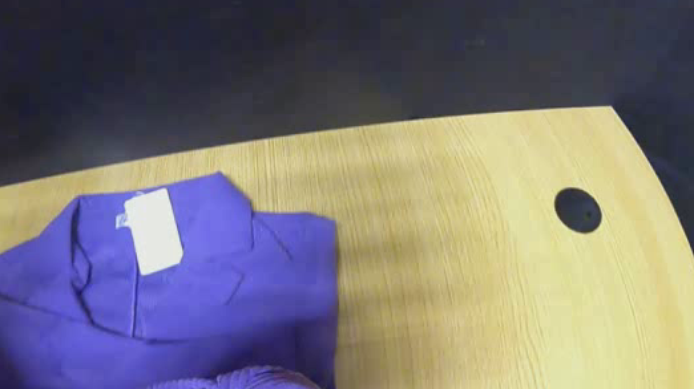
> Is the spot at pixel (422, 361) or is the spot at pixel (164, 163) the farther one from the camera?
The spot at pixel (164, 163).
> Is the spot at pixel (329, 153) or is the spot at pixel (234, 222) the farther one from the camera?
The spot at pixel (329, 153).
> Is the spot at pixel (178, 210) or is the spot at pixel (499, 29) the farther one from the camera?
The spot at pixel (178, 210).
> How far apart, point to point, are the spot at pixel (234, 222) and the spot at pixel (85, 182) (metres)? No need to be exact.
0.21 m.
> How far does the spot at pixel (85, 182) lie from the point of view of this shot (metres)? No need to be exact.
0.43 m.
